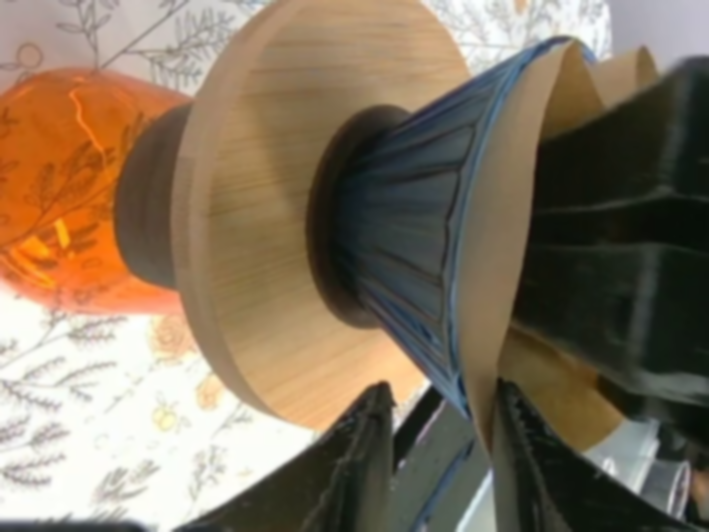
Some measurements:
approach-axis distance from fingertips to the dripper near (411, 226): 2.5 cm
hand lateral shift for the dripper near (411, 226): left by 0.6 cm
